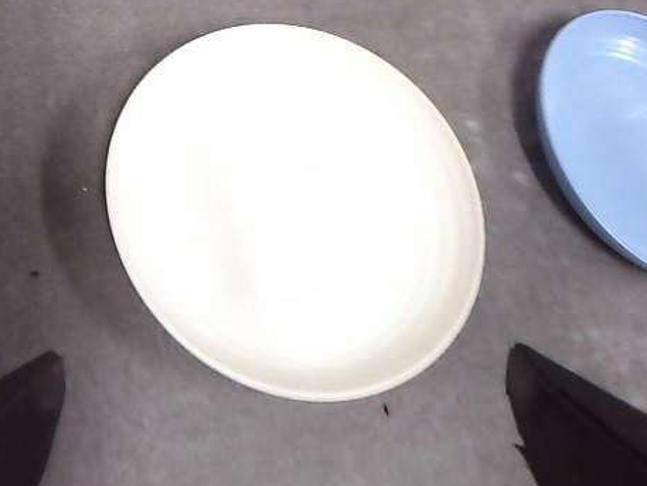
(1) Give your best guess for how wide the white plate at (295, 211) is.
(A) 20 cm
(B) 36 cm
Solution: (A)
(2) What's the depth to the white plate at (295, 211)?
(A) 19 cm
(B) 34 cm
Solution: (B)
